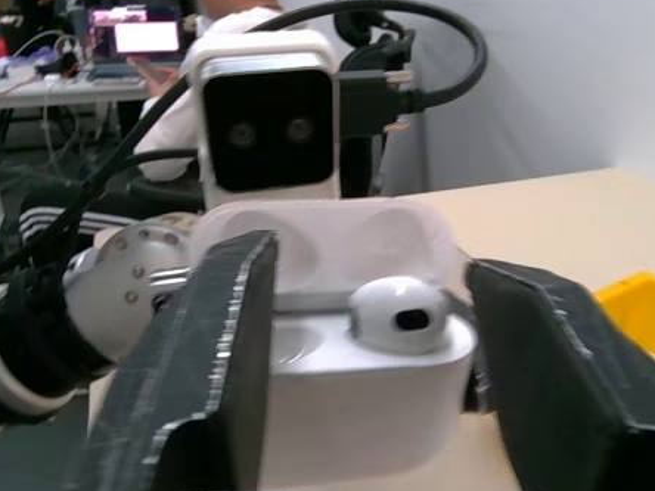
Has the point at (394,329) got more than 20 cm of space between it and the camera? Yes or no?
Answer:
No.
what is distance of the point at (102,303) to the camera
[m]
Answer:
0.247 m.
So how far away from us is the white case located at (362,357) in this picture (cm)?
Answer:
11.7 cm.
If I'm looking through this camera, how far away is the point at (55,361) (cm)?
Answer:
25.4 cm.
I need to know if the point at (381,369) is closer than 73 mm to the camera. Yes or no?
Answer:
No.
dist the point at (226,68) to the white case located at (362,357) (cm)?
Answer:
9.1 cm.
